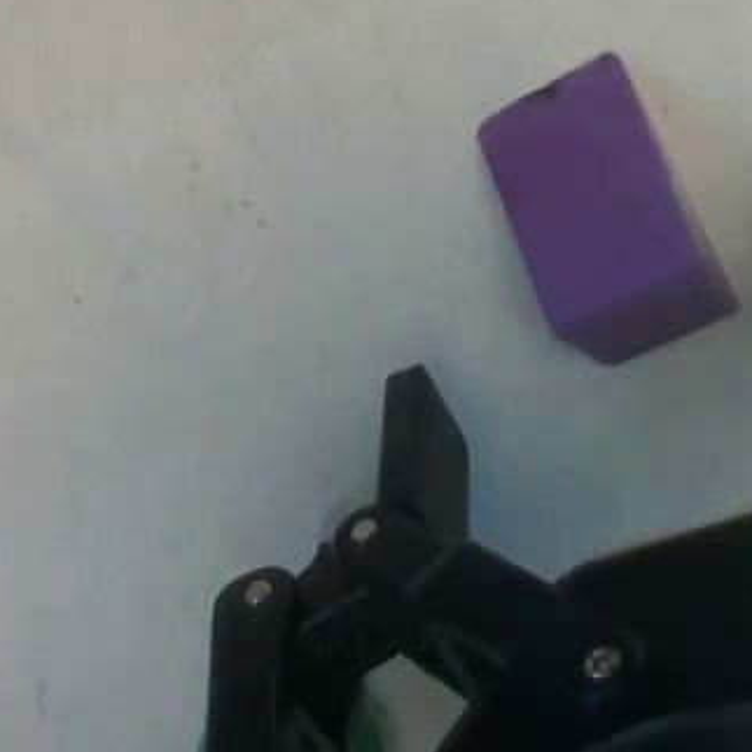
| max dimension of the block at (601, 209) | 0.05 m |
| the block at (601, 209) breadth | 0.03 m |
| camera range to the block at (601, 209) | 0.25 m |
